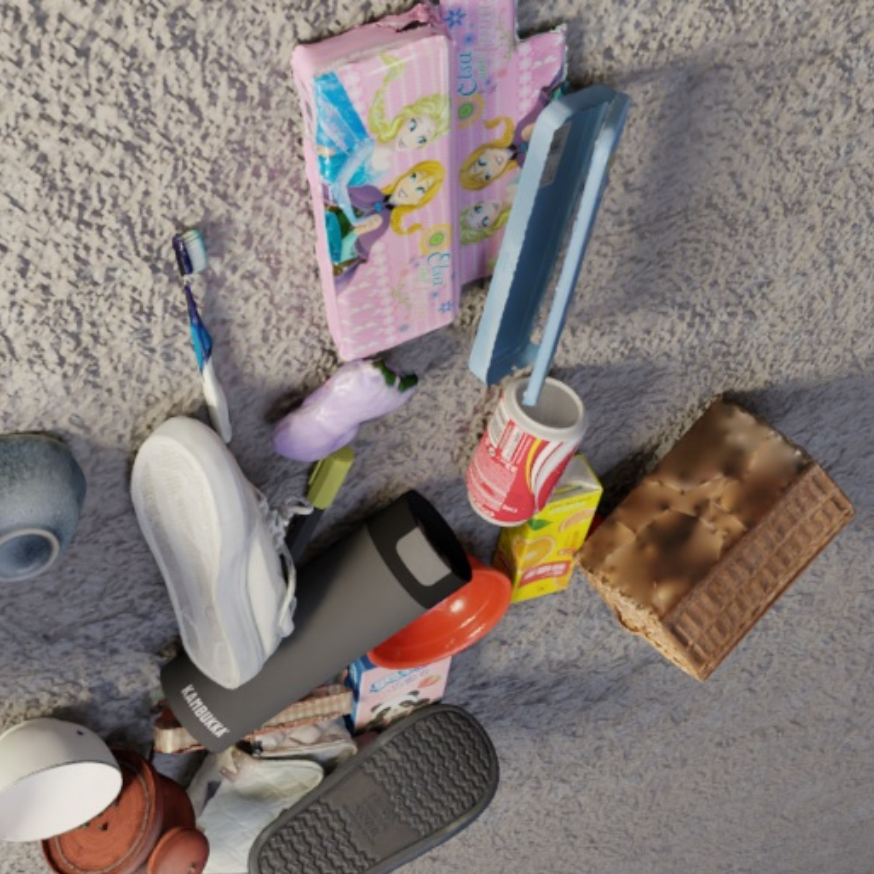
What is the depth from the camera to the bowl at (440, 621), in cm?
126.8
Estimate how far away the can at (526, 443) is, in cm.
112.5
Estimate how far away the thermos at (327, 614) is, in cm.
118.6
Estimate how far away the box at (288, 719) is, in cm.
130.1
